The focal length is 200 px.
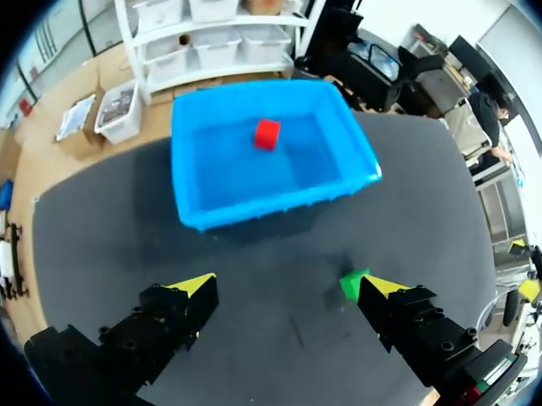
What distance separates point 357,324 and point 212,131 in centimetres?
34.7

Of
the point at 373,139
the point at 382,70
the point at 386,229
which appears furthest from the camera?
the point at 382,70

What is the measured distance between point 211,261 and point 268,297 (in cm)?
8.0

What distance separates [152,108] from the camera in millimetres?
1097

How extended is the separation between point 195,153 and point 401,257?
350 millimetres

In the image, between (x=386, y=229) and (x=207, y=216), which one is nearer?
(x=207, y=216)

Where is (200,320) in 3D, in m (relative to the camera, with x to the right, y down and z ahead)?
(-0.037, 0.059, 0.081)

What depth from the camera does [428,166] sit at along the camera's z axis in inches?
13.20

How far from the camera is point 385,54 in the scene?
109.0 cm

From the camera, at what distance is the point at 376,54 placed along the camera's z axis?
1.086 meters

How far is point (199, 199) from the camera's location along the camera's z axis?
23.7 centimetres

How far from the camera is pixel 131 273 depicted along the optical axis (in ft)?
0.636

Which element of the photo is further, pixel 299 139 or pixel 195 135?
pixel 299 139

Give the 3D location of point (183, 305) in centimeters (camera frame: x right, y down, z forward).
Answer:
(-3.8, 4.3, 7.0)

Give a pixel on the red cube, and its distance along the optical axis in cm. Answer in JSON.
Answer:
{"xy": [266, 134], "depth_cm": 24.6}

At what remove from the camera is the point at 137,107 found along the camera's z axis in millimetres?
965

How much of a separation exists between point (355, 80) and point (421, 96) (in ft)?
4.467

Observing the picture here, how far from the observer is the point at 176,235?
0.221 metres
